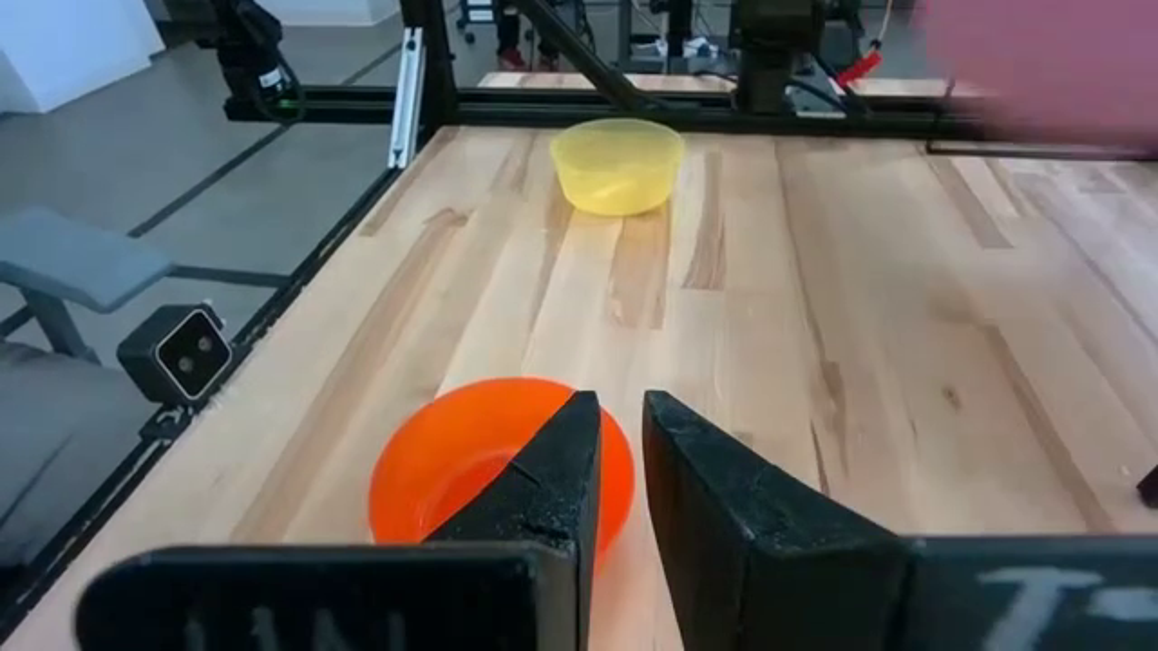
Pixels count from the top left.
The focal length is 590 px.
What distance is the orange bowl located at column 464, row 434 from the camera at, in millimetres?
Its depth is about 310 millimetres.
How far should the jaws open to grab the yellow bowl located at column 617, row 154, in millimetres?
Approximately 103 millimetres.
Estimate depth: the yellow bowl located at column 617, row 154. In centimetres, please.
It's 55.6 centimetres away.
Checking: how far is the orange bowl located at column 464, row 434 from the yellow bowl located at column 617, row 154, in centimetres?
About 34.3 centimetres apart.
